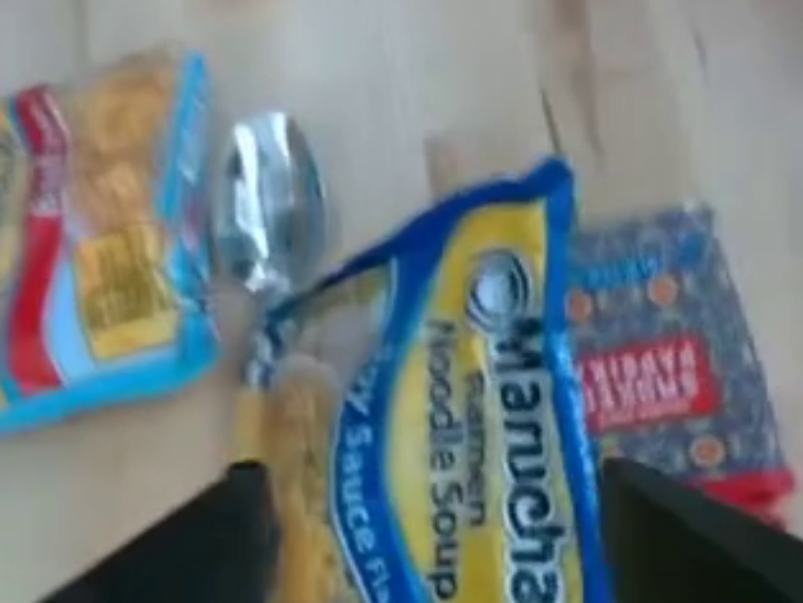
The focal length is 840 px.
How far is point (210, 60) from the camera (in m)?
0.327
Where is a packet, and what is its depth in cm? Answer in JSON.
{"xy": [47, 323], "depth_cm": 26.2}
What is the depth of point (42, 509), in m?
0.284
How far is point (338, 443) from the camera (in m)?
0.218
